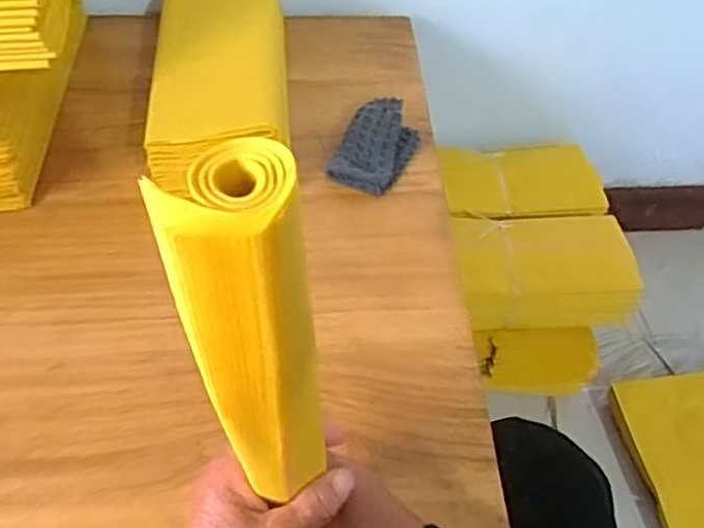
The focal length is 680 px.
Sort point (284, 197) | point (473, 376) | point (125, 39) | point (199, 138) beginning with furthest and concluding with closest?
point (125, 39) > point (199, 138) > point (473, 376) > point (284, 197)

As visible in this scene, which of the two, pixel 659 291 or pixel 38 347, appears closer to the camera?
pixel 38 347

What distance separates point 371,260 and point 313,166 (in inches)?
5.32

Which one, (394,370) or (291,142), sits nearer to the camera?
(394,370)

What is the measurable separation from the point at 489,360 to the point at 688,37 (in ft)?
2.100

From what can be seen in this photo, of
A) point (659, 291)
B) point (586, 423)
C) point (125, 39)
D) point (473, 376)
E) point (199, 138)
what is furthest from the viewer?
point (659, 291)

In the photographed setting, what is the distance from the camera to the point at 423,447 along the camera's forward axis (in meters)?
0.510

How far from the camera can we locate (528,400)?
1019 mm

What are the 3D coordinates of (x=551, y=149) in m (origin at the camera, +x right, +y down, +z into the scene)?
(0.290, -0.167, 0.990)

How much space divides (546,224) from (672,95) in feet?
1.592

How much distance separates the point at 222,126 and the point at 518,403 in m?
0.641

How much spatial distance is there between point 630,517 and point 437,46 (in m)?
0.786

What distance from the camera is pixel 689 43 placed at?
1.105m

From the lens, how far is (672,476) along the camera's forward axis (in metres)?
0.924

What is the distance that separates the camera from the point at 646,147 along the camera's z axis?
1.231 meters

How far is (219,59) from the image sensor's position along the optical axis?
2.149ft

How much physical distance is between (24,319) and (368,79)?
0.435 meters

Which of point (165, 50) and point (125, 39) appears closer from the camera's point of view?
point (165, 50)

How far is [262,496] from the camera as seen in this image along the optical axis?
34.4cm

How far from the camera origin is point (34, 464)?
49.2 centimetres

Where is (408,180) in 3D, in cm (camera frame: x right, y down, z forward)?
(5.6, -8.3, 67.2)

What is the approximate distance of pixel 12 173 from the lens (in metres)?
0.605

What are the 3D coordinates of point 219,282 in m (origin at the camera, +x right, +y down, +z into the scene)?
(-0.043, 0.006, 0.217)
